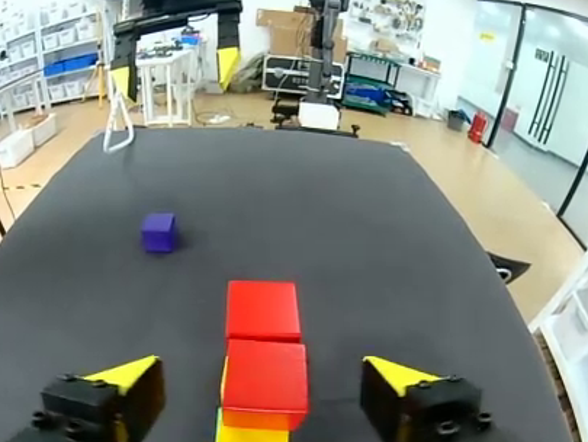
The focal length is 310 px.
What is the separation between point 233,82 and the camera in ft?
12.21

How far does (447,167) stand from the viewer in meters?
2.77

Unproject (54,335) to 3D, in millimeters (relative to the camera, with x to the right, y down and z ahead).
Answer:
(-214, 97, 199)

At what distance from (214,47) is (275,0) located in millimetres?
1022

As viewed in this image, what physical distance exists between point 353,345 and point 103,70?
4.48 metres

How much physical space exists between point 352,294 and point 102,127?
10.526ft

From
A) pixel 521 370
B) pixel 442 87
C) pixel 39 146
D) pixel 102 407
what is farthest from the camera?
pixel 442 87

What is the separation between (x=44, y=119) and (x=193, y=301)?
131.49 inches

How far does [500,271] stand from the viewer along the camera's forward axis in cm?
71.8

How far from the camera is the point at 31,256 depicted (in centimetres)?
26.4

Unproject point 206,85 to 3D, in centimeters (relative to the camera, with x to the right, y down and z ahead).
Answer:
(-110.8, -181.9, 366.4)

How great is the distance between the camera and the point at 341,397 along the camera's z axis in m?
0.20

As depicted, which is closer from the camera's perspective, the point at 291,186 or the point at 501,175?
the point at 291,186

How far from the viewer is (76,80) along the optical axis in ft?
10.71

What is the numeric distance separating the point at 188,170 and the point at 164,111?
2.92 m

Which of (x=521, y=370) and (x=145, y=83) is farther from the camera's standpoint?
(x=145, y=83)

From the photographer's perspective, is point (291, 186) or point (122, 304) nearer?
point (122, 304)

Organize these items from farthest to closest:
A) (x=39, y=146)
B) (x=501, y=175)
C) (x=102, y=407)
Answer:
(x=501, y=175)
(x=39, y=146)
(x=102, y=407)

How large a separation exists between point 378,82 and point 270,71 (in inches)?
58.97

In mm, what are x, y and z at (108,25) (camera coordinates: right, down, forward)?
(-2346, -2681, 2888)

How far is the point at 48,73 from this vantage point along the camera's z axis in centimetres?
297.4

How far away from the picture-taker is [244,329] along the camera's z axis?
11.6 cm

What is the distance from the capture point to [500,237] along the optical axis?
6.319 feet
